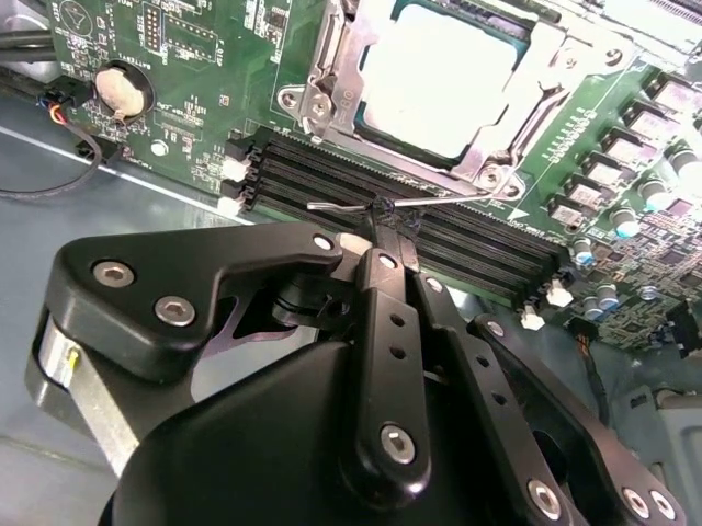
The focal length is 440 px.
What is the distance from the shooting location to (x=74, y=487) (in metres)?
0.122

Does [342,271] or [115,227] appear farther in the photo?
[115,227]

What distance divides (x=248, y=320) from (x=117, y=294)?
1.57 inches

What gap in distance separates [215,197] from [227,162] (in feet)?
0.140

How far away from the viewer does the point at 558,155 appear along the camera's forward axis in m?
0.159

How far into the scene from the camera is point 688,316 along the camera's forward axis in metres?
0.190

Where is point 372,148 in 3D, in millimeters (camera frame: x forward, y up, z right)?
(171, 44, 9)

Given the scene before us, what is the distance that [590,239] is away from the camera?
0.600 feet

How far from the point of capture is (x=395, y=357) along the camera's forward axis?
0.080 metres

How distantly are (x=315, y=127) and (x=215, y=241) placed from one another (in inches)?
3.60

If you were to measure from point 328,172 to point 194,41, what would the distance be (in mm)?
70

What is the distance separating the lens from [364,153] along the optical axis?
0.175 metres

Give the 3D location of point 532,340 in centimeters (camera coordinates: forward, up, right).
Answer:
(21.4, -3.9, 9.1)

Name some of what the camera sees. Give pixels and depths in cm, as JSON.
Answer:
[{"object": "lever", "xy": [340, 204], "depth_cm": 19.4}, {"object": "cpu", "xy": [439, 78], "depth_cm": 14.1}, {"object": "board", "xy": [165, 43], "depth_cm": 16.1}, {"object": "cover", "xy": [332, 43], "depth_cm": 14.2}]

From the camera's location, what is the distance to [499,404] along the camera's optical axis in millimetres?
81

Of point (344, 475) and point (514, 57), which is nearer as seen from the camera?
point (344, 475)

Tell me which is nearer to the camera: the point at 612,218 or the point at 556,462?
the point at 556,462

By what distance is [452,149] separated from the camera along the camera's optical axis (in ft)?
0.519
